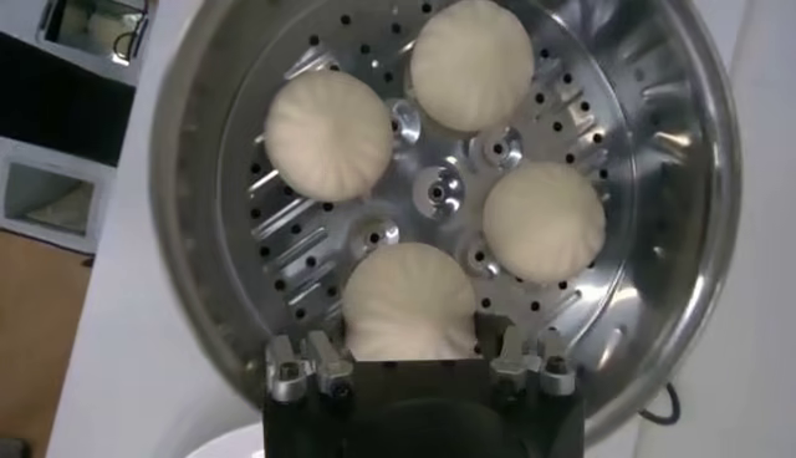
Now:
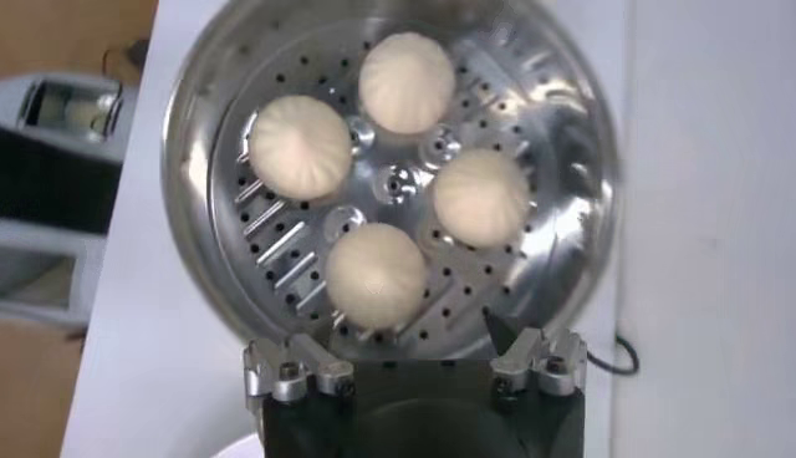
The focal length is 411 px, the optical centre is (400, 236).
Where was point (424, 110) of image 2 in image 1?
[488, 104]
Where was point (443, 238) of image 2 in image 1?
[487, 264]
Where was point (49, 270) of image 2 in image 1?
[70, 192]
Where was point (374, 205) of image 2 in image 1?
[412, 215]
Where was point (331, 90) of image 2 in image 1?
[375, 63]
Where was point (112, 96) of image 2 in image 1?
[137, 14]
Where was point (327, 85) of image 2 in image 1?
[371, 56]
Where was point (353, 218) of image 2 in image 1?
[388, 232]
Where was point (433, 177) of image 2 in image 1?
[487, 189]
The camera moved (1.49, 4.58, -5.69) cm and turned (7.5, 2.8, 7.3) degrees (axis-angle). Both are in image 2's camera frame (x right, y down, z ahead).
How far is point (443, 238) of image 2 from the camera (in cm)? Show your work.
Same point in image 1: (487, 264)
Lens distortion: small
Without the rotation = (487, 264) rotated by (-7.5, -2.8, -7.3) degrees = (474, 308)
Parallax in y = 308 - 238 = 70 px
Pixels from centre = 308 - 236 = 72 px
Depth = (focal length * move down - pixels from centre * move ahead) / parallax = (411 * 4.58 - 72 * (-5.69)) / 70 = (1882.38 - (-409.68)) / 70 = 2292.06 / 70 = 32.7 cm
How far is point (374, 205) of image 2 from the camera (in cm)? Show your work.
Same point in image 1: (412, 215)
Lens distortion: small
Without the rotation = (412, 215) rotated by (-7.5, -2.8, -7.3) degrees = (393, 269)
Parallax in y = 269 - 205 = 64 px
Pixels from centre = 269 - 236 = 33 px
Depth = (focal length * move down - pixels from centre * move ahead) / parallax = (411 * 4.58 - 33 * (-5.69)) / 64 = (1882.38 - (-187.77)) / 64 = 2070.15 / 64 = 32.3 cm
